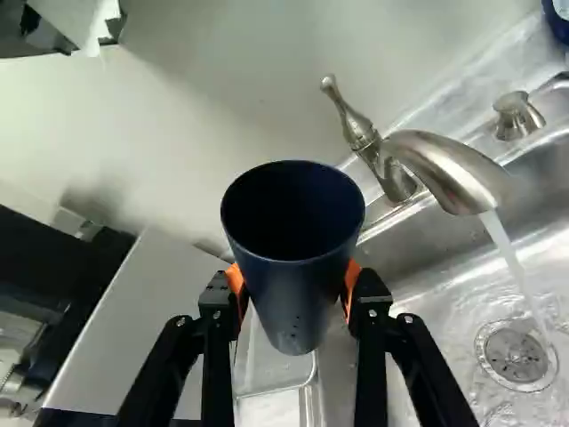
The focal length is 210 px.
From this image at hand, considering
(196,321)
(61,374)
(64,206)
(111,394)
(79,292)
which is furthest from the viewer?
(64,206)

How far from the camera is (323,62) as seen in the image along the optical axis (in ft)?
1.180

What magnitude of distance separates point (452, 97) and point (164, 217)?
0.702 meters

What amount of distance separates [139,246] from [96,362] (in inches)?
8.57

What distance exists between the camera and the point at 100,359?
326 millimetres

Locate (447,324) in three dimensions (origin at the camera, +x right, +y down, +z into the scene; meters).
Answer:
(0.326, 0.216, 0.440)

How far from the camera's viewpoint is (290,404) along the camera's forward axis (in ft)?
1.204

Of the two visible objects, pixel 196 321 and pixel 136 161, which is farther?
pixel 136 161

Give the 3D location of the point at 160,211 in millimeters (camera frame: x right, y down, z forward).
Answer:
(-350, -27, 562)

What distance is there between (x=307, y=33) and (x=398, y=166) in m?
0.256

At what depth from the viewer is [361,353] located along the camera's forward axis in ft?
0.333

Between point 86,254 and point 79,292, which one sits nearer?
point 79,292

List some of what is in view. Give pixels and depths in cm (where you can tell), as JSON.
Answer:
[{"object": "sink", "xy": [427, 268], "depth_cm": 48.2}, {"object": "dark blue cup", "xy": [295, 311]}, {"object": "faucet", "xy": [444, 170], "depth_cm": 17.6}]

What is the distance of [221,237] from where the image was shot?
0.644 m

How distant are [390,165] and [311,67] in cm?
22.2

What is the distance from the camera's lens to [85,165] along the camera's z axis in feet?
1.527

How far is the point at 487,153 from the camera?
351 millimetres

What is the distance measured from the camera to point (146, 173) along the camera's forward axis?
0.484 metres
